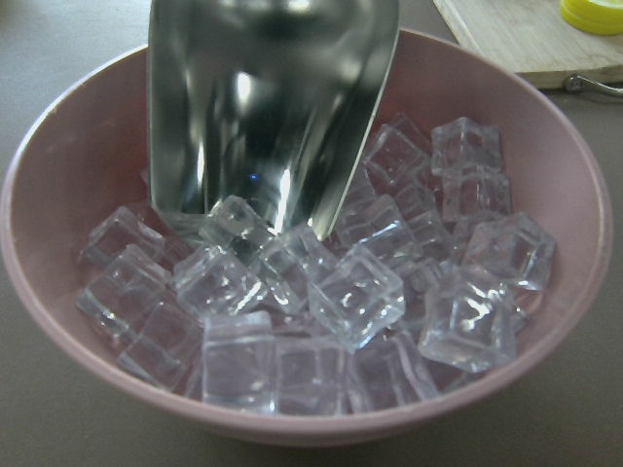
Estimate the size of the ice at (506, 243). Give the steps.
Actual span ≈ 3.0 cm
Edges: (474, 229), (551, 263)
Span in pixels = sqrt((551 - 474)^2 + (263 - 229)^2) = 84 px
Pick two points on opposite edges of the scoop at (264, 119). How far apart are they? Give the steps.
Actual span ≈ 9.1 cm
Edges: (149, 119), (372, 119)
Span in pixels = 372 - 149 = 223 px
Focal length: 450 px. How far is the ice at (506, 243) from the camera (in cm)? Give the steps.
Depth = focal length * actual span / span in pixels = 450 * 3.0 / 84 = 16.1 cm
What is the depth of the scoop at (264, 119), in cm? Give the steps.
Depth = focal length * actual span / span in pixels = 450 * 9.1 / 223 = 18.4 cm
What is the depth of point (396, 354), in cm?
14.6
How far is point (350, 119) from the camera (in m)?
0.185
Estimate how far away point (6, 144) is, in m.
0.300
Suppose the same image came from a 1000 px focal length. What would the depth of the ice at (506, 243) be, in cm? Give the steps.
Depth = focal length * actual span / span in pixels = 1000 * 3.0 / 84 = 35.7 cm
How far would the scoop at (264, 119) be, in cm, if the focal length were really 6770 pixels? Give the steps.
Depth = focal length * actual span / span in pixels = 6770 * 9.1 / 223 = 276.3 cm
